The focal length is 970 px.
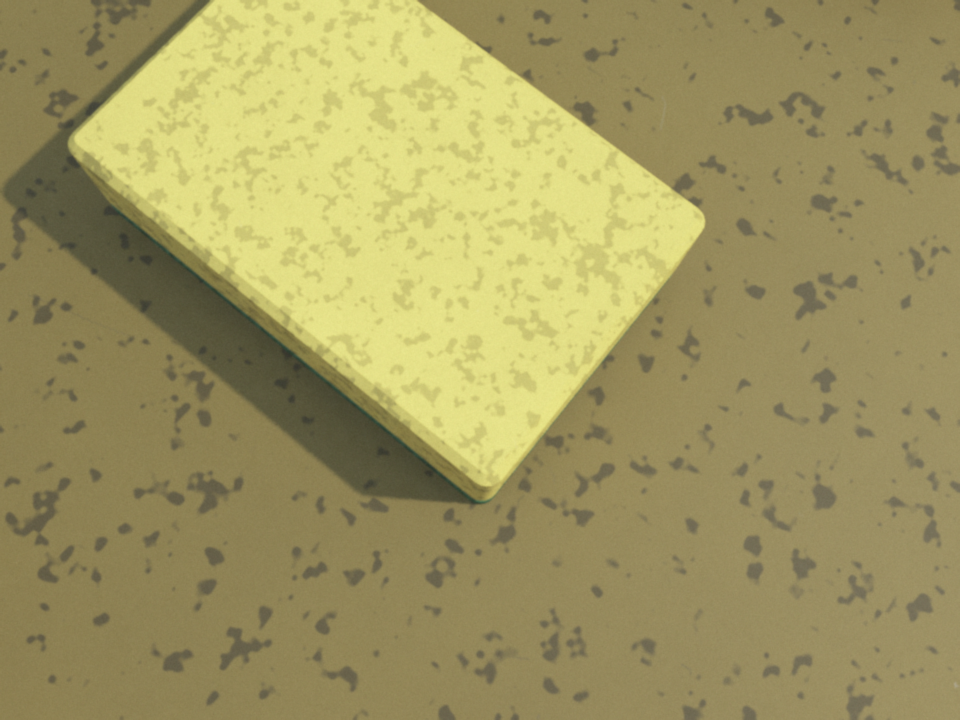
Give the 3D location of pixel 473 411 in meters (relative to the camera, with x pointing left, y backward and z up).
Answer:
(0.001, -0.184, -0.010)

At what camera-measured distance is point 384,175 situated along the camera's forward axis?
0.642 ft

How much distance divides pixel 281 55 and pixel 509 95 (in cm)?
4.8

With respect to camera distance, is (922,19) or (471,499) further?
(922,19)

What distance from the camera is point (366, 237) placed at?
19.2 cm

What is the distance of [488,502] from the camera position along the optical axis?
0.213m

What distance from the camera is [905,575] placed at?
0.213 meters

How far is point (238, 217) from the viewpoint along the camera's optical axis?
0.630 ft

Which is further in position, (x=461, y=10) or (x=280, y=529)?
(x=461, y=10)

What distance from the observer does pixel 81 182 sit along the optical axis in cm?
22.8

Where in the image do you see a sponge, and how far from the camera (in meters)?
[392, 216], 0.194 meters

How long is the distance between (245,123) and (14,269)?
6.9cm

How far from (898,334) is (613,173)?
0.083 metres

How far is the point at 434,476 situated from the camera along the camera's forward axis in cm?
21.4

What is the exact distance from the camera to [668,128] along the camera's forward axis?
23.8cm

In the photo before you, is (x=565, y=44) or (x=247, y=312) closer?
(x=247, y=312)

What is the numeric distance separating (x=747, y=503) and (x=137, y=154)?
0.148m

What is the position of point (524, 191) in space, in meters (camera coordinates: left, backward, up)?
(-0.009, -0.196, 0.034)
